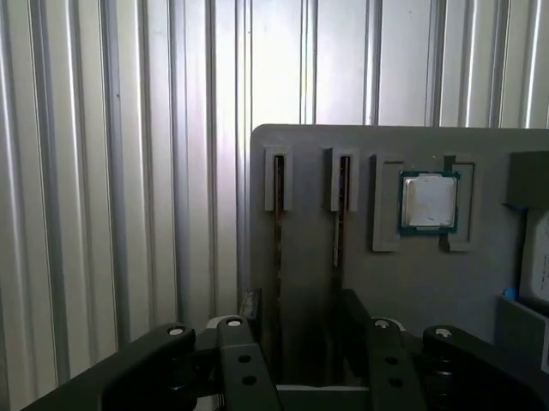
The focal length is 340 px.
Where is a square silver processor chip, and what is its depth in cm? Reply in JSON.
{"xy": [430, 193], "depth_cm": 19.5}
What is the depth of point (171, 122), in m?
0.20
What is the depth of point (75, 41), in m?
0.20
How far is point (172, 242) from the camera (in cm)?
21.3
